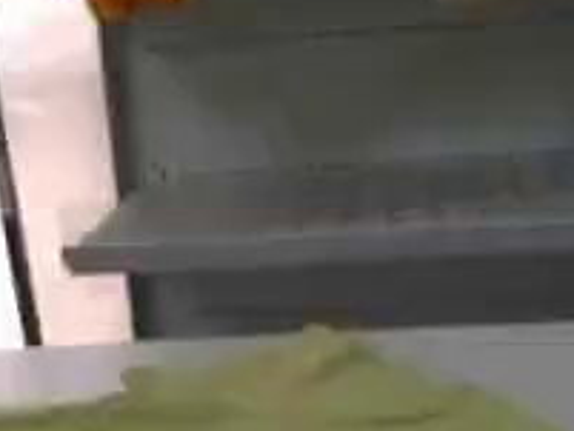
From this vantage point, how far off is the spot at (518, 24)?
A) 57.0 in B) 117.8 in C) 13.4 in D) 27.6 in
A

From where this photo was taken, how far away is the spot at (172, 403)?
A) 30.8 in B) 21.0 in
B

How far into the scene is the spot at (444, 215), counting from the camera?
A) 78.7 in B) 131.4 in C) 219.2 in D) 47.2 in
D

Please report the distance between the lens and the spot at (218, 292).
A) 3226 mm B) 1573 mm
B

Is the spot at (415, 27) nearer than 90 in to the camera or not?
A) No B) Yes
B

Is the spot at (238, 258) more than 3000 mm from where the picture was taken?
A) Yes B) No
B

